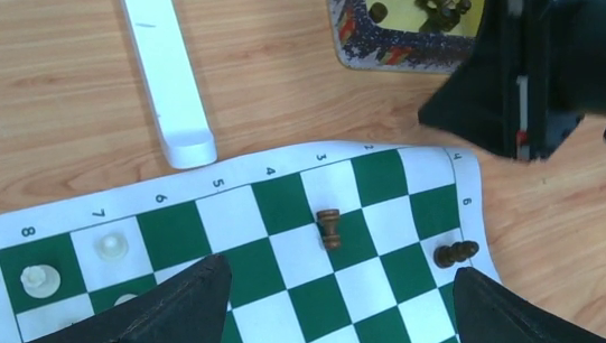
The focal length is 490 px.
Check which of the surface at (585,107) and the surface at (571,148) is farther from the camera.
The surface at (571,148)
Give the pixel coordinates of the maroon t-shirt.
Can't see any maroon t-shirt
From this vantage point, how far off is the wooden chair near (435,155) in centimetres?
Not visible
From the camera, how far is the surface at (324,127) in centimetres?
36.4 cm
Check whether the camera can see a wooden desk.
Yep
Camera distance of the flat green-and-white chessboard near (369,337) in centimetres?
32.1 cm
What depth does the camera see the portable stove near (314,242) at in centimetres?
Not in the image
